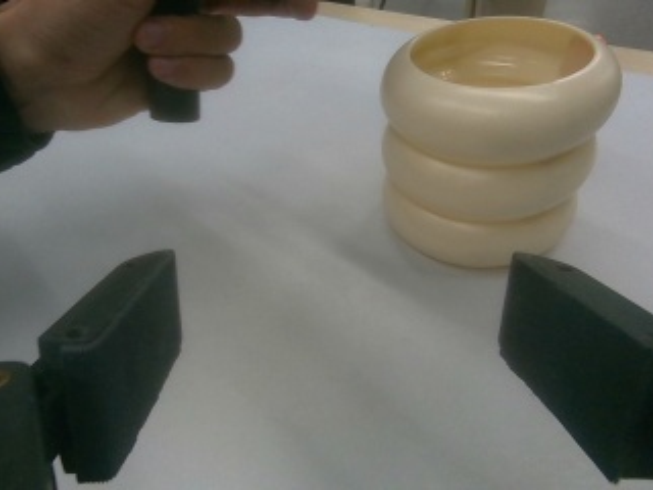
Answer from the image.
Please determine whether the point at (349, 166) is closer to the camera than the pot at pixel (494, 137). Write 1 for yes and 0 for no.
0
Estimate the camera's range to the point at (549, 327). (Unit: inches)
3.3
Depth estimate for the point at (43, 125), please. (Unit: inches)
8.1
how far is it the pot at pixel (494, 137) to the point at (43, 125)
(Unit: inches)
8.2
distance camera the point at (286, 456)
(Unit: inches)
7.3
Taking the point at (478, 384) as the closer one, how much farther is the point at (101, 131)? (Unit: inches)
7.8
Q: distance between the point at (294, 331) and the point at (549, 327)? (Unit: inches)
6.3
